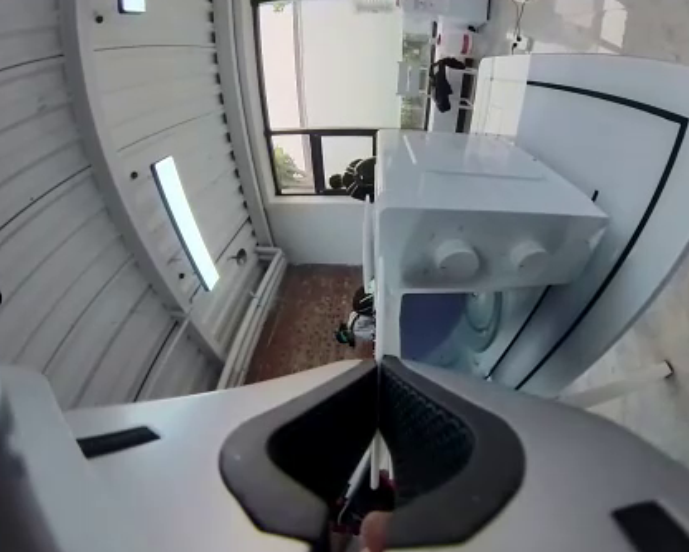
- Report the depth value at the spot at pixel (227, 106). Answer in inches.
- About 103.1 in from the camera.
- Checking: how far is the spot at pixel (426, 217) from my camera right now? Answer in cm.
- Somewhere near 19.4 cm.
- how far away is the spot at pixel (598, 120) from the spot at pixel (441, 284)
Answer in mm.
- I get 282 mm.
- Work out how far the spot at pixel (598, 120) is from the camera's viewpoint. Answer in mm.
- Somewhere near 168 mm.
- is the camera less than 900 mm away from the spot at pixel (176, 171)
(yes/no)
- No.
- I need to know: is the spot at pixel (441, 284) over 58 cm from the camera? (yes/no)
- No.
